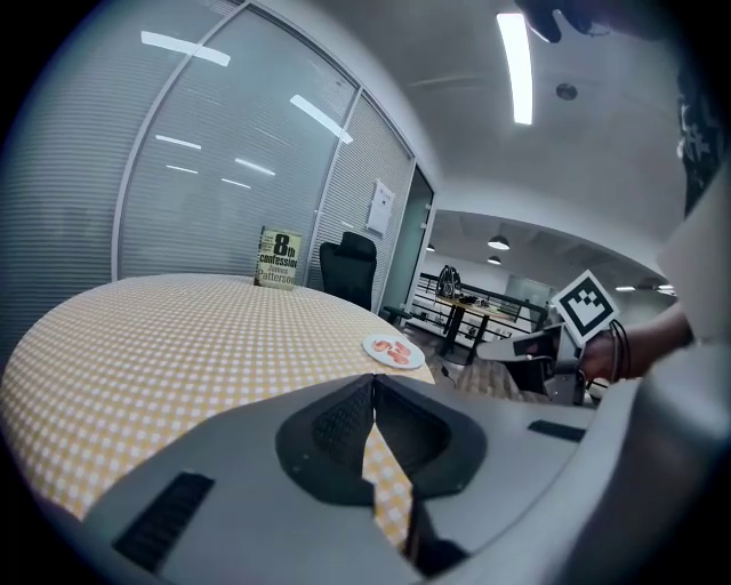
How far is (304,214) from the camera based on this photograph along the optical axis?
1.02 metres

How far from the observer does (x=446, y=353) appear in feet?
6.92

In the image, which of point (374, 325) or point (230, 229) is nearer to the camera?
point (374, 325)

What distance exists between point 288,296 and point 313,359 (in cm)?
39.6

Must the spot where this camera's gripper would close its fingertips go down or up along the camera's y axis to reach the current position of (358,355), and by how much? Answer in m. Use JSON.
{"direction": "down", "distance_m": 0.083}

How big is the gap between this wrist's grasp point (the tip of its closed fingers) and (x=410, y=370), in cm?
26.6

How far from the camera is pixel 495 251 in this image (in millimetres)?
3674

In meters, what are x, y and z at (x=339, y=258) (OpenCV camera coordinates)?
(-0.191, -0.230, 1.157)

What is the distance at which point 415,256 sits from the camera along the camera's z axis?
2759 millimetres

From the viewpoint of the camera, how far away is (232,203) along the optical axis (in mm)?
682

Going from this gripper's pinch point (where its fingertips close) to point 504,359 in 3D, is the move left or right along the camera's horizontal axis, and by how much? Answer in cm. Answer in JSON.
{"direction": "right", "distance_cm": 17.6}

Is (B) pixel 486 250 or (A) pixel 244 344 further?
(B) pixel 486 250

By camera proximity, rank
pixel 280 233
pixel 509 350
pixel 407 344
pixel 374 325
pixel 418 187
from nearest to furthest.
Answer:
1. pixel 509 350
2. pixel 407 344
3. pixel 374 325
4. pixel 280 233
5. pixel 418 187

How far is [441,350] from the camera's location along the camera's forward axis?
2.14m

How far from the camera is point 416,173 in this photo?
6.710ft

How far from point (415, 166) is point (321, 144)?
1374 mm

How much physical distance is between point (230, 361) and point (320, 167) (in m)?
1.22

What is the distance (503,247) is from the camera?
10.884 feet

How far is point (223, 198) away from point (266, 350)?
0.85 metres

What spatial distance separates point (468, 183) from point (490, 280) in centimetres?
277.2

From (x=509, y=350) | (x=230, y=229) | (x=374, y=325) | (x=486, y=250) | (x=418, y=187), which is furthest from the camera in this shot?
(x=486, y=250)

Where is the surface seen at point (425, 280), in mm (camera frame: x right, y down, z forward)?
(1143, -235, 3313)

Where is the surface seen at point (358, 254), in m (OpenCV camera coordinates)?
(-0.070, -0.277, 1.231)

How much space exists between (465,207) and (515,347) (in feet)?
9.81

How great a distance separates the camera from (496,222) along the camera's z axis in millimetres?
2325

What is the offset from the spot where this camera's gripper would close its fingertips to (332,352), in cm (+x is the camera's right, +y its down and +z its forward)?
(-8.1, 7.3, 23.6)
